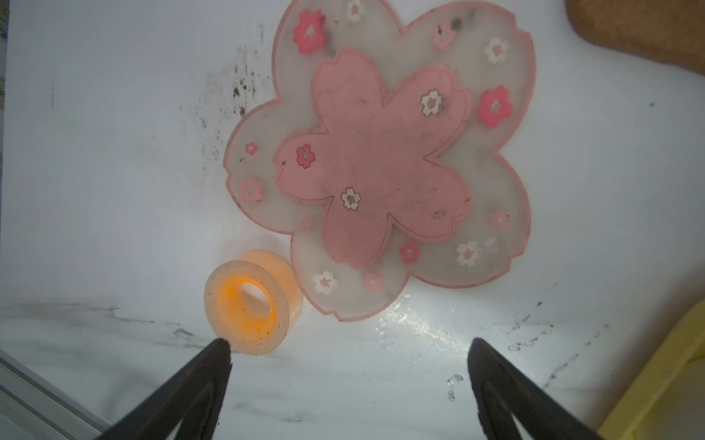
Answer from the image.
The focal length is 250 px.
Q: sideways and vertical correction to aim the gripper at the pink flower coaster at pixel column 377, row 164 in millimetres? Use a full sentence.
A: The planar move that aligns the end effector with the pink flower coaster at pixel column 377, row 164 is 16 millimeters to the right and 53 millimeters up.
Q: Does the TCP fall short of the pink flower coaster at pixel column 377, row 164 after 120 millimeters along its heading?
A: No
